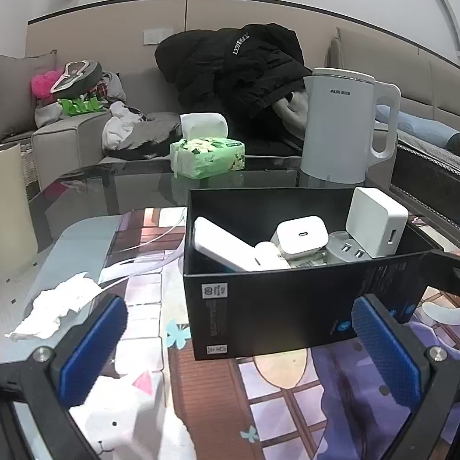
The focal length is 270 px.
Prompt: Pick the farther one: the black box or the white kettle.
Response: The white kettle

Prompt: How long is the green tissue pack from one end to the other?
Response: About 14.2 cm

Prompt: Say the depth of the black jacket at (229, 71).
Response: About 93.3 cm

